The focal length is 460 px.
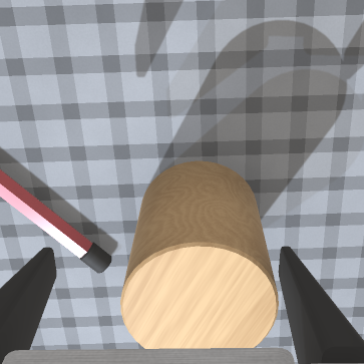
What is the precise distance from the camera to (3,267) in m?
0.25

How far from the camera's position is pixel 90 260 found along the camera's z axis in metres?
0.23

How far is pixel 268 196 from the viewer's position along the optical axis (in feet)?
0.74

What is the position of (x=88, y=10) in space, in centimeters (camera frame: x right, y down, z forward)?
(-3.8, -6.9, 18.9)

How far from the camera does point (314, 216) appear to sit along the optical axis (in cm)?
22.9

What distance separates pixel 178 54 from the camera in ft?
0.64

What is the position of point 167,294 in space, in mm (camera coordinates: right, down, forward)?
(-5, 40, 166)

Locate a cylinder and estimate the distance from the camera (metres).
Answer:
[198, 263], 0.159 metres

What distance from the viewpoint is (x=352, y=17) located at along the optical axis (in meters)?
0.19

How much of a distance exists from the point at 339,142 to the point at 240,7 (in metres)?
0.08

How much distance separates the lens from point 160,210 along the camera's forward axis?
7.26 inches

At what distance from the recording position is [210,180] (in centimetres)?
19.9

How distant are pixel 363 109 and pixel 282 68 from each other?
42 mm
